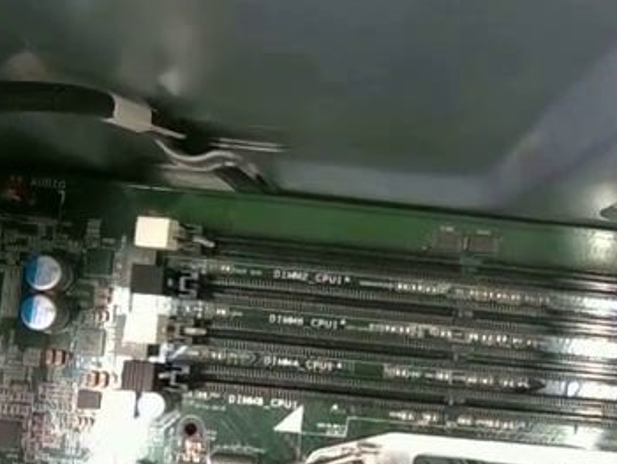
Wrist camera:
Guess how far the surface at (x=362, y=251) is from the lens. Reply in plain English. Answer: Looks like 16.7 centimetres.
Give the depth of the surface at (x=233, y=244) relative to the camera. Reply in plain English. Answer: Looks like 16.6 centimetres.
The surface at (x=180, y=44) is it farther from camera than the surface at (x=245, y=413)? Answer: no
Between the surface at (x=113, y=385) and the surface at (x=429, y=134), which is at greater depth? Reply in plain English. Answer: The surface at (x=113, y=385) sits farther back.
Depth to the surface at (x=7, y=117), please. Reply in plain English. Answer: Around 12.9 centimetres.
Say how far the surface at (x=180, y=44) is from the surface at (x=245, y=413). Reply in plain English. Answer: ~9.3 centimetres
